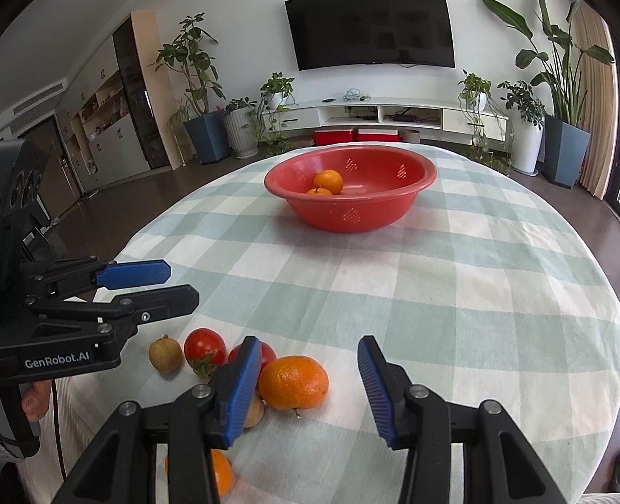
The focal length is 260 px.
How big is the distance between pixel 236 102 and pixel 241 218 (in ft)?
7.329

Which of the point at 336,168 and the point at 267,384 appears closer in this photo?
the point at 267,384

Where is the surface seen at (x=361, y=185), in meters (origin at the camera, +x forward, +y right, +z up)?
(0.354, 0.071, 0.095)

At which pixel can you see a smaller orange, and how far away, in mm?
[222, 474], 87 mm

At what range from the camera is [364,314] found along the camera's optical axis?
18.5 cm

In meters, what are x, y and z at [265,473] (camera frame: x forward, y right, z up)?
(0.101, -0.025, -0.119)

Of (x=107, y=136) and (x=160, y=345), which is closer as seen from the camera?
(x=160, y=345)

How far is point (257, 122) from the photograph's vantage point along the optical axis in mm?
2096

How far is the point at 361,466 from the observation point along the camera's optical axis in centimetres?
10.0

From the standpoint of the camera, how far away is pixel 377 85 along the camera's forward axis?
1.830 meters

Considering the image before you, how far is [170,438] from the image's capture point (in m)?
0.053

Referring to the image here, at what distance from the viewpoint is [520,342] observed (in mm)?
135

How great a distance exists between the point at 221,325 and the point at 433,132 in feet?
7.469

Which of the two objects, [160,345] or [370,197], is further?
[370,197]

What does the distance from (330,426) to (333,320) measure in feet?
0.257

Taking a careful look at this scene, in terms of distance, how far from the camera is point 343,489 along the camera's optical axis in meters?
0.090

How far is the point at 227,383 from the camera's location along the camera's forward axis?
0.082m

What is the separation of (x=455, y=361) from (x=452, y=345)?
1.2 cm
